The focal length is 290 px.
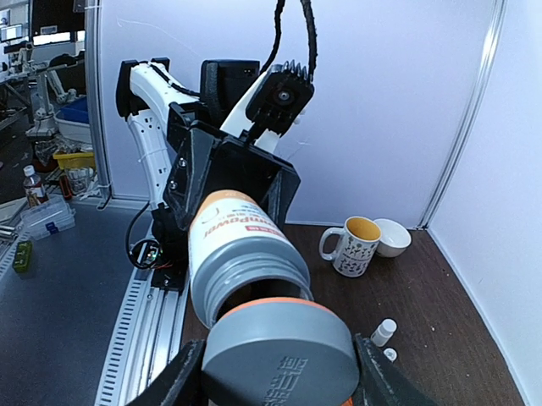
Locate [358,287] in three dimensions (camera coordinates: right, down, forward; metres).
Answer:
(0.191, 0.198, 0.621)

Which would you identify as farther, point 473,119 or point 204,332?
point 473,119

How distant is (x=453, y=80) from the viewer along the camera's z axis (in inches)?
25.53

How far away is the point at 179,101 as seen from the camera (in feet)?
1.234

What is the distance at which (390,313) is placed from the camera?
563mm

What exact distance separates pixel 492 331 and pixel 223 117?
2.544 feet

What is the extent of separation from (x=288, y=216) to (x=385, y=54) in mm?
530

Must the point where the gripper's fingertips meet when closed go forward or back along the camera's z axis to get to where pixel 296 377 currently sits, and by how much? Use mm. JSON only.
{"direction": "back", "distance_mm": 19}

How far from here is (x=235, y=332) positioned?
0.074 metres

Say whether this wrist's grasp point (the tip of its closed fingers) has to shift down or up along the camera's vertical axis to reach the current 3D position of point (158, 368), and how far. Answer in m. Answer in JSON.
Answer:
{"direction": "down", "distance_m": 0.223}

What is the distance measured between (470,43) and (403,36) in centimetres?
22.8

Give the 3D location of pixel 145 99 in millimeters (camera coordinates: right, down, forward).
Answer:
(-216, -169, 424)

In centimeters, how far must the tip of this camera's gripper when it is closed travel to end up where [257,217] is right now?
6.4

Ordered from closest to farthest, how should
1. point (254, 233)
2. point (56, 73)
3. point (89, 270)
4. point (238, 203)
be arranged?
point (254, 233) < point (238, 203) < point (89, 270) < point (56, 73)

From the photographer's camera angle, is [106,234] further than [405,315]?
Yes

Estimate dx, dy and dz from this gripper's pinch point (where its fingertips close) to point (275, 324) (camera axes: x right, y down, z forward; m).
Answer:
(-0.002, -0.021, -0.019)

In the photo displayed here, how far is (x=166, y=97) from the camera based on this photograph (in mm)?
383

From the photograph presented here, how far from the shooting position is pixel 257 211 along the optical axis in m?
0.146

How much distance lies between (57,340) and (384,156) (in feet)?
2.929

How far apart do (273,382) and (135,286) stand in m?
0.546

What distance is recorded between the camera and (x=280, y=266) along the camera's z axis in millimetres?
104

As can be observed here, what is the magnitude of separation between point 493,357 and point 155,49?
105.3 centimetres

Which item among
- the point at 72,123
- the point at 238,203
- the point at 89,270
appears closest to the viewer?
the point at 238,203

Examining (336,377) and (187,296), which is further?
(187,296)

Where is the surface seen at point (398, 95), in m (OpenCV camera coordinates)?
(0.321, -0.276, 0.667)

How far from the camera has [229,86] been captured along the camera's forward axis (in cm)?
27.4

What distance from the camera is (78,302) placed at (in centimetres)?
45.4
